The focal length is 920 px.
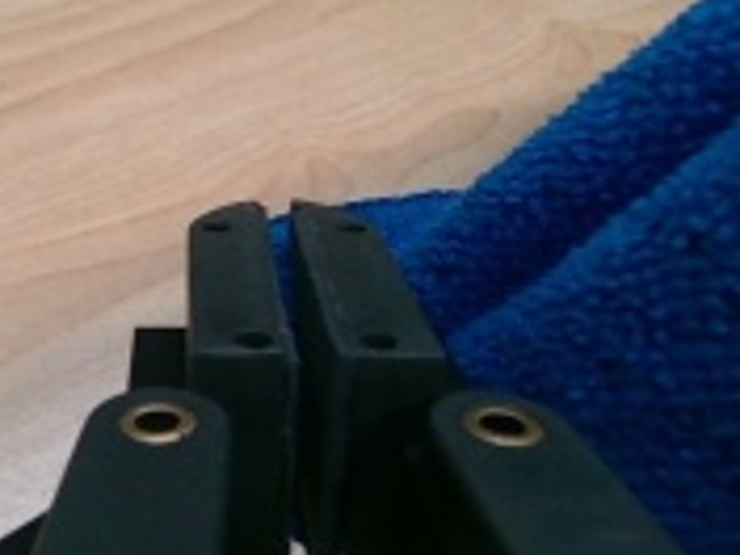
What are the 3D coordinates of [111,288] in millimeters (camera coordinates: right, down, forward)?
(-53, 2, 182)

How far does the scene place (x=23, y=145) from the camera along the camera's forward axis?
0.197 metres

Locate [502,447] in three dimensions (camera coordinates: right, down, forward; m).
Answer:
(0.009, 0.012, 0.071)

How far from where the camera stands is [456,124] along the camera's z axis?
0.801ft

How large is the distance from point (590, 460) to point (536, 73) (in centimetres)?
21.1

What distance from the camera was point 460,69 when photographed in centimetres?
25.9

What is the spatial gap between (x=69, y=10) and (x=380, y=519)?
189 mm

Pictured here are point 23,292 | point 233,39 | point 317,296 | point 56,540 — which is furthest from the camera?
point 233,39

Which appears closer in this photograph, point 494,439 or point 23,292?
point 494,439

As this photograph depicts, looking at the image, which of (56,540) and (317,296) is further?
(317,296)

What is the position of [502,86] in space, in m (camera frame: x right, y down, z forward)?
(0.035, -0.053, 0.259)

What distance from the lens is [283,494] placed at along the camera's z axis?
81mm

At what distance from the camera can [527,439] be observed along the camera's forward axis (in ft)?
0.239

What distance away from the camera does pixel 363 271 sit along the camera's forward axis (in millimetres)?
93

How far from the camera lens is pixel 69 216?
18.9 cm

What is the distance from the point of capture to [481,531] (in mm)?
65

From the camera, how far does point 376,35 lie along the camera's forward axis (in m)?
0.257

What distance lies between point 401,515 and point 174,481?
0.026 m

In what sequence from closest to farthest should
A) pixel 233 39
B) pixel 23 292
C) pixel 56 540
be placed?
pixel 56 540
pixel 23 292
pixel 233 39

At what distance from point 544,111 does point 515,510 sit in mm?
205

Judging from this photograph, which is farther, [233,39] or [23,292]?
[233,39]

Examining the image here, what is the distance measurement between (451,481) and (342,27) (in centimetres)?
20.5

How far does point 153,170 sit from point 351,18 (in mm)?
85
